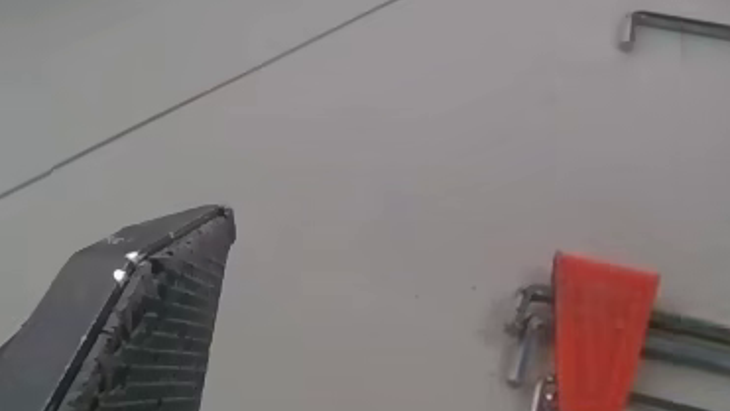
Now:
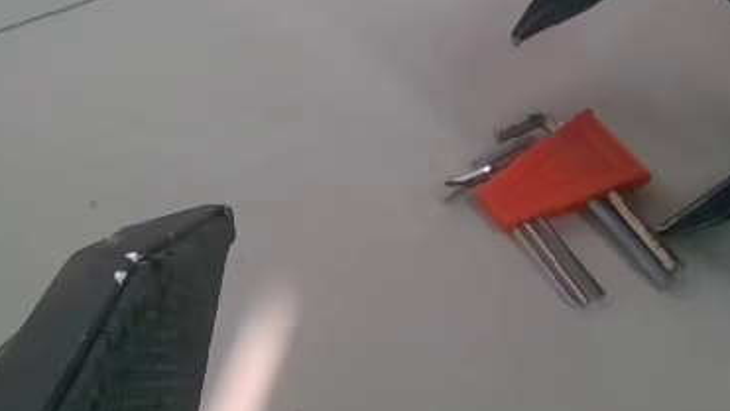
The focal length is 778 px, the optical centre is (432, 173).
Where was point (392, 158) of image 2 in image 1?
[360, 376]
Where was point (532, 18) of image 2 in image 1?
moved
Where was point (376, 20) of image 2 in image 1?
[322, 192]
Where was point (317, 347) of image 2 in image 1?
out of view
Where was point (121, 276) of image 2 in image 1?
on the gripper
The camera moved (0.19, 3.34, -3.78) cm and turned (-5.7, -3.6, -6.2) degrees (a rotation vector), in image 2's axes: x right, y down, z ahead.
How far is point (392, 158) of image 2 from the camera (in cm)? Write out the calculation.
In image 1: (360, 376)
Lens distortion: small
With the camera's turn undone = (360, 376) rotated by (5.7, 3.6, 6.2) degrees = (393, 288)
Disparity in y = 288 - 158 = 130 px
Pixels from centre = 288 - 173 = 115 px
Depth = (focal length * move down - pixels from centre * move ahead) / disparity = (778 * 3.34 - 115 * (-3.78)) / 130 = (2598.52 - (-434.7)) / 130 = 3033.22 / 130 = 23.3 cm
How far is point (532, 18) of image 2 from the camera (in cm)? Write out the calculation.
In image 1: it moved, so can't triangulate
Depth ≈ 25.1 cm
